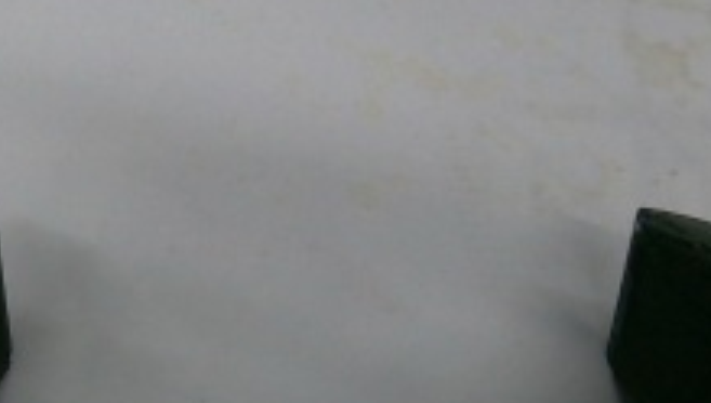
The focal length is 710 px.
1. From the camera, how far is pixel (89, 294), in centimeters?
9.9 centimeters
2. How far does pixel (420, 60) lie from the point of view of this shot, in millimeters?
129 millimeters
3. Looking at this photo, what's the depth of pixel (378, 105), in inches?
4.8 inches
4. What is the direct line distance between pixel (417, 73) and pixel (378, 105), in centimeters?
1.0 centimeters
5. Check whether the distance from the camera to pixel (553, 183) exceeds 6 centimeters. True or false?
True
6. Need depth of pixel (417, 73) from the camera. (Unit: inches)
5.0 inches
